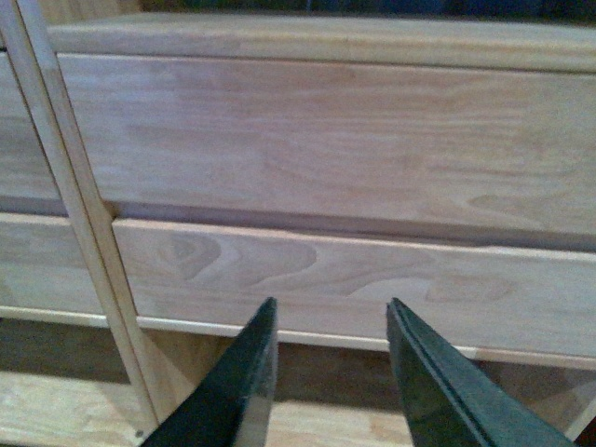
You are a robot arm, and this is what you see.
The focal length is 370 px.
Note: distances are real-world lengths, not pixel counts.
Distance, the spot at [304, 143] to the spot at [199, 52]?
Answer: Around 10.4 cm.
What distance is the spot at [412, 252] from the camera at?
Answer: Around 36.1 cm.
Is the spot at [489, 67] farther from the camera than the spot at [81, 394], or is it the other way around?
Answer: The spot at [81, 394].
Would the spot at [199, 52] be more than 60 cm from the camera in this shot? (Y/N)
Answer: N.
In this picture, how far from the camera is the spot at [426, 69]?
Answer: Around 26.3 cm.
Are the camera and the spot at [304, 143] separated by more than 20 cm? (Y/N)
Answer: Y.
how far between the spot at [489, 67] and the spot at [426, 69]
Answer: Around 4.4 cm.
